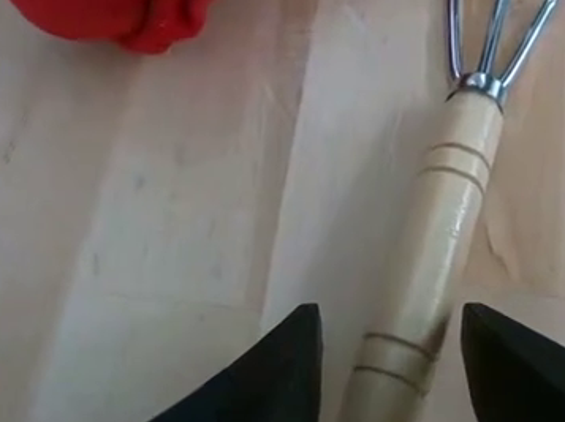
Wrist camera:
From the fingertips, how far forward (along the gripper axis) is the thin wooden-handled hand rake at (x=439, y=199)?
1.9 cm

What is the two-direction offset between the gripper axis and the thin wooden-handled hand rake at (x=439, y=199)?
Right by 0.9 cm, then up by 2.3 cm

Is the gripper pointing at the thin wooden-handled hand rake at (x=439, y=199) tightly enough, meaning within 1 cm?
No

